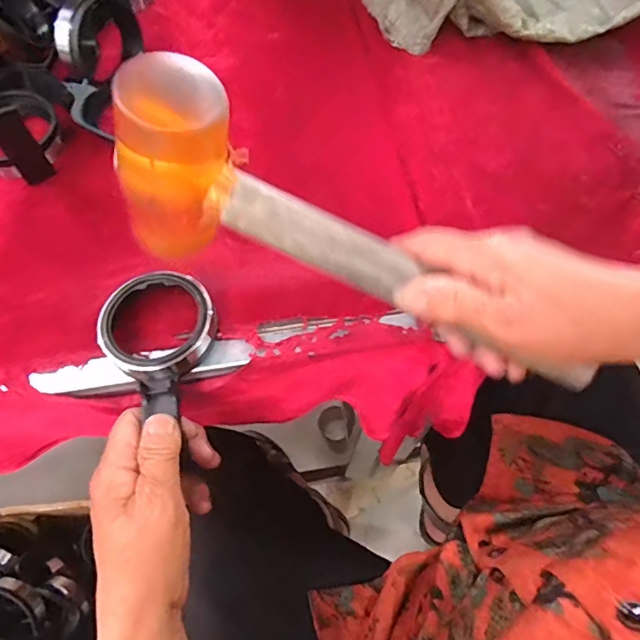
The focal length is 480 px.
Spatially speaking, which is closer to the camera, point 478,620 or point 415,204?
point 478,620

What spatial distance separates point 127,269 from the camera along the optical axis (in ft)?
1.131

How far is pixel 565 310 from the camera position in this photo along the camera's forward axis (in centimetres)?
21.6

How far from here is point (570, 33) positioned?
15.87 inches

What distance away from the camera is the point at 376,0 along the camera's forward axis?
44.0 cm

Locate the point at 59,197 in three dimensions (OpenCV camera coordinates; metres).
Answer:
(-0.197, -0.093, 0.366)

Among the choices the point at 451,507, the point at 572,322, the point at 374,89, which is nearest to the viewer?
the point at 572,322

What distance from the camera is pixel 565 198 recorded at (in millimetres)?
361

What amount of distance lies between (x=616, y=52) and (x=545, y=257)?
13.07 inches

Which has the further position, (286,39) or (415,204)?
(286,39)

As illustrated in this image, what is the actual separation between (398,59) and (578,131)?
0.546 ft

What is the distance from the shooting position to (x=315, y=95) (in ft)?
1.427

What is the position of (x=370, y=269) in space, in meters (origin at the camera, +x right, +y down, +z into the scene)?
(0.028, -0.028, 0.264)

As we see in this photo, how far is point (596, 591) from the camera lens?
0.638 ft

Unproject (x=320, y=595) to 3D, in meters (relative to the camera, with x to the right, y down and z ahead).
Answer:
(0.001, 0.203, 0.356)

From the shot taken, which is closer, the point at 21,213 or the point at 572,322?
the point at 572,322

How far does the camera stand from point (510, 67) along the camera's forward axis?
1.356 ft

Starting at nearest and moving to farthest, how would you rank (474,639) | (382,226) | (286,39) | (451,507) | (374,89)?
(474,639) < (382,226) < (374,89) < (286,39) < (451,507)

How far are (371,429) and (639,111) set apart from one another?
0.354 m

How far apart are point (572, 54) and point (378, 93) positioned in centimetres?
17.7

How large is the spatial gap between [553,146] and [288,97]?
0.229m

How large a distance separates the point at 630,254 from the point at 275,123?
0.988 ft

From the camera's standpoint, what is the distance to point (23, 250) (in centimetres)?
34.8
